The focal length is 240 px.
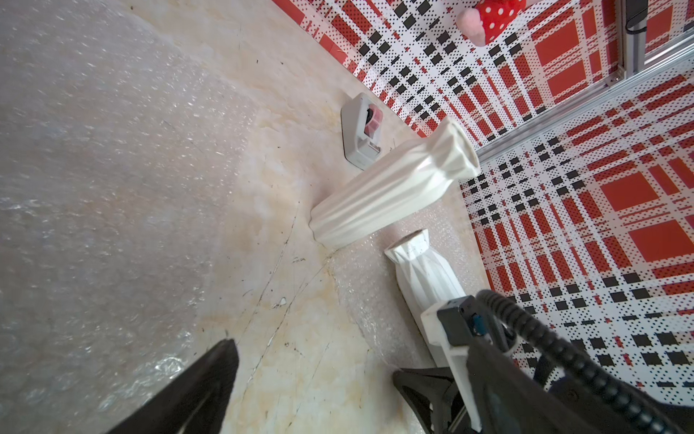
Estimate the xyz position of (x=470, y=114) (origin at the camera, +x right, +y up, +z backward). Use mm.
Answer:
(350, 274, -715)

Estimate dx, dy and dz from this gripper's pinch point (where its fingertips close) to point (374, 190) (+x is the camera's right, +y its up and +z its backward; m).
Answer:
(0.022, 0.071, -0.131)

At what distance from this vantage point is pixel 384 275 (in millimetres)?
358

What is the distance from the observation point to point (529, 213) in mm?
699

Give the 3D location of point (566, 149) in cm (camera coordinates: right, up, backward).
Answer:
(59.9, 17.0, -67.7)

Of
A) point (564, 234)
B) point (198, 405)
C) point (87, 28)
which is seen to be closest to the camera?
point (198, 405)

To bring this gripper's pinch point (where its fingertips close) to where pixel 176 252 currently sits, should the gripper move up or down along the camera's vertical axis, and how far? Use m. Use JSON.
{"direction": "up", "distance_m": 0.023}

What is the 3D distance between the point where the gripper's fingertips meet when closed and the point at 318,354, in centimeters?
16.8

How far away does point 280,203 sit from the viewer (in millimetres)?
275

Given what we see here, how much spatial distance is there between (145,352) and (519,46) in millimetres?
789

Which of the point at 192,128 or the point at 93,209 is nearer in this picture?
the point at 93,209

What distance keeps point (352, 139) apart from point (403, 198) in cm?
21.0

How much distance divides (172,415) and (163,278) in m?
0.145

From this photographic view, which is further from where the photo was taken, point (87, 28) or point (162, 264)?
point (87, 28)

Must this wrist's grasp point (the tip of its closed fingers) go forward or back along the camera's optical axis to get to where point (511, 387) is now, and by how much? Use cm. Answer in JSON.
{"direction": "back", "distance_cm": 2.4}

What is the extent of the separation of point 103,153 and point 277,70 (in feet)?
0.807

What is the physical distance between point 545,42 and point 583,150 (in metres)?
0.291

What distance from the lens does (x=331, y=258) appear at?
297 mm

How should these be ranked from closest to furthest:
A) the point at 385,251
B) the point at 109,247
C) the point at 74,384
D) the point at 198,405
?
1. the point at 198,405
2. the point at 74,384
3. the point at 109,247
4. the point at 385,251

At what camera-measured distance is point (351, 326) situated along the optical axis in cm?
28.1

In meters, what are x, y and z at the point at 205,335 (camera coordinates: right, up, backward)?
(-0.109, -0.085, -0.183)

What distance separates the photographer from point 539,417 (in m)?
0.061

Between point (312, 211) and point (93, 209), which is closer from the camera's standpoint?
point (93, 209)

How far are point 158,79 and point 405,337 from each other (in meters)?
0.394

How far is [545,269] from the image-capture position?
0.636 metres

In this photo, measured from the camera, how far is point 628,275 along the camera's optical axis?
53.2 cm

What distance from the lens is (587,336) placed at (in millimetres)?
550
